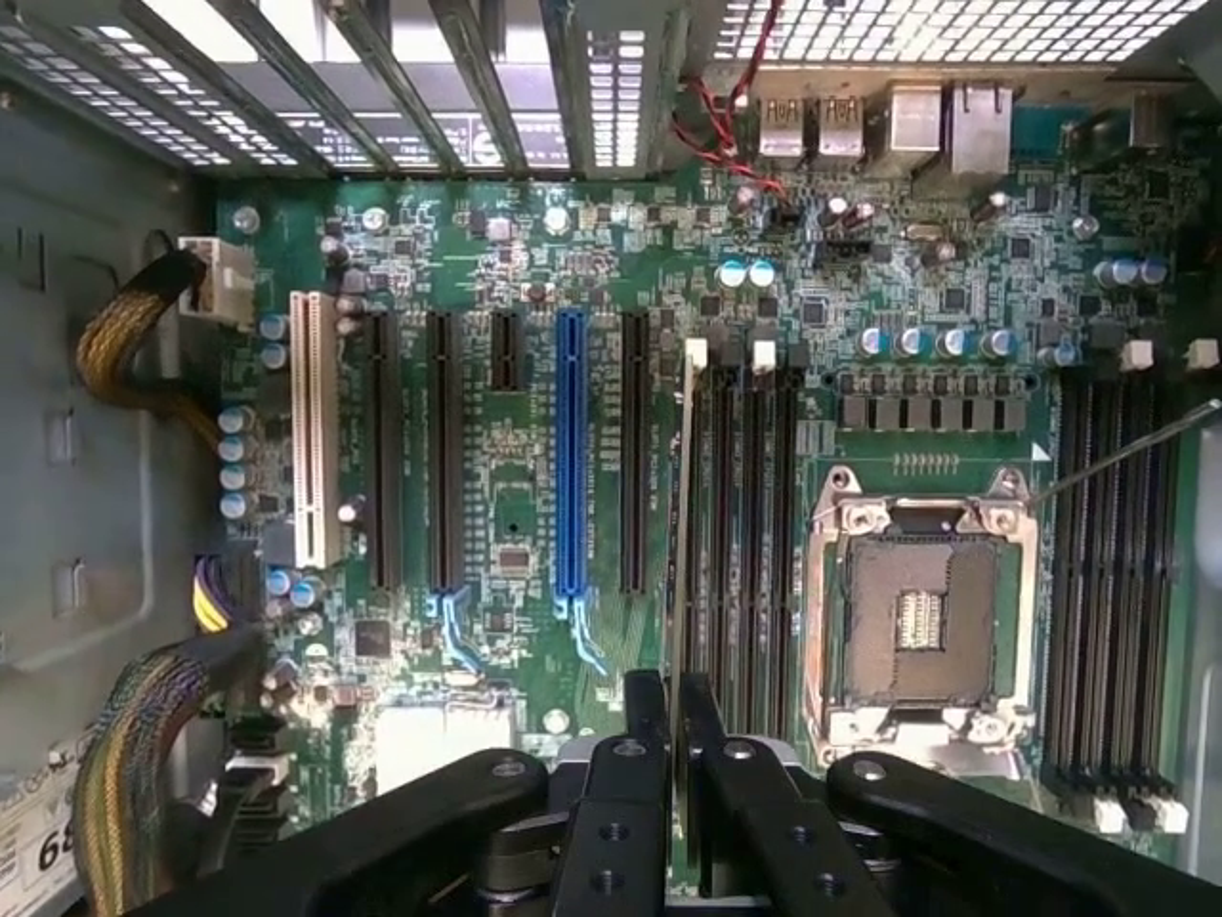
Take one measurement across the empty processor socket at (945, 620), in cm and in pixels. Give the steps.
Physical size ~ 7.6 cm
Edge pixels: (807, 617), (1033, 622)
Size in pixels = sqrt((1033 - 807)**2 + (622 - 617)**2) = 226 px
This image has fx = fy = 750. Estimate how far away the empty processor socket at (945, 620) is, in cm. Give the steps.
Depth = focal length * physical size / size in pixels = 750 * 7.6 / 226 = 25.2 cm
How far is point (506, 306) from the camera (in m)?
0.24
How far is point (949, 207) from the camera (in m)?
0.24
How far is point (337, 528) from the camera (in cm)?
24.3
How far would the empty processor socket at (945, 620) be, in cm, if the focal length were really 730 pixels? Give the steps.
Depth = focal length * physical size / size in pixels = 730 * 7.6 / 226 = 24.5 cm
